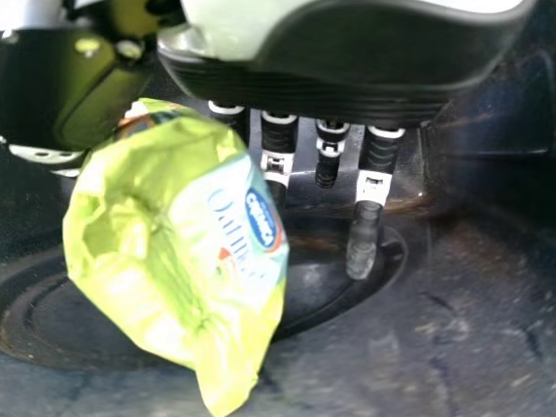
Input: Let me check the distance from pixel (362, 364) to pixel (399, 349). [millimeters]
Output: 11 millimeters.
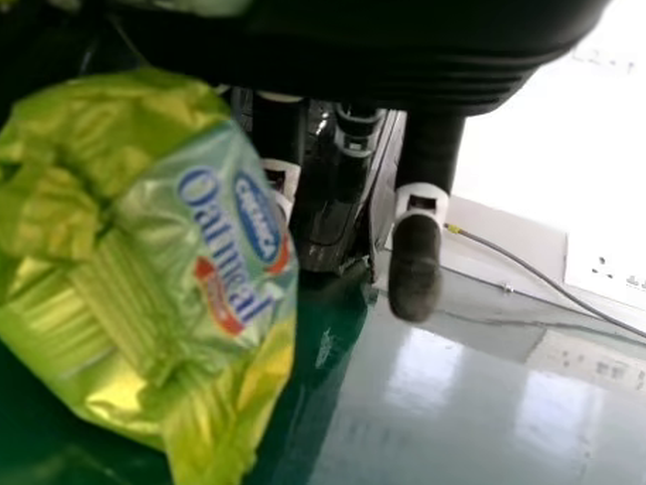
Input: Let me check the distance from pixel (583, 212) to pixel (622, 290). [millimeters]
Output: 125 millimeters.
